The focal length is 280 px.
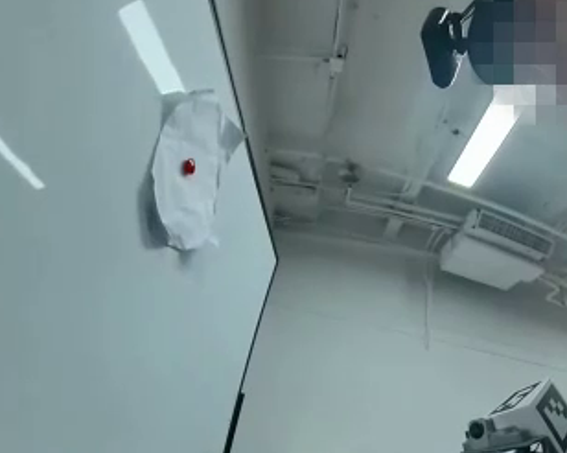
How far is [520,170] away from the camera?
2.097 metres

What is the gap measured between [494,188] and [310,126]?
178.9cm

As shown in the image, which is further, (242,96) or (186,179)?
(242,96)

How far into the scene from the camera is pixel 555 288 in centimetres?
215.7

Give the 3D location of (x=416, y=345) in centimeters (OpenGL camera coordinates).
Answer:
(128.2, -107.3, -229.7)

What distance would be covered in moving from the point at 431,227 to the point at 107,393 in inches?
114.35

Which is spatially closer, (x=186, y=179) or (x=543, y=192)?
(x=186, y=179)

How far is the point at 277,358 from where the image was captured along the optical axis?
2282 mm

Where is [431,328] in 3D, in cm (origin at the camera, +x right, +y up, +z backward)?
(147.4, -94.0, -239.4)

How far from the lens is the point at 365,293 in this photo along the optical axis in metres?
2.660

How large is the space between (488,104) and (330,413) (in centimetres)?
250.5

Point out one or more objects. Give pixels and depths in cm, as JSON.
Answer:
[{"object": "paper", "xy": [188, 175], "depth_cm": 54.1}]

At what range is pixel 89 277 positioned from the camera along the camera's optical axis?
0.330 metres

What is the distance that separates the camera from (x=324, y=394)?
2051 mm

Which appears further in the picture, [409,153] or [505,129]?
[409,153]

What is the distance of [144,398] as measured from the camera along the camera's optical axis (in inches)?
16.14

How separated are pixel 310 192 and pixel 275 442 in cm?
227.7

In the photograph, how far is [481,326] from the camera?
238.2 centimetres
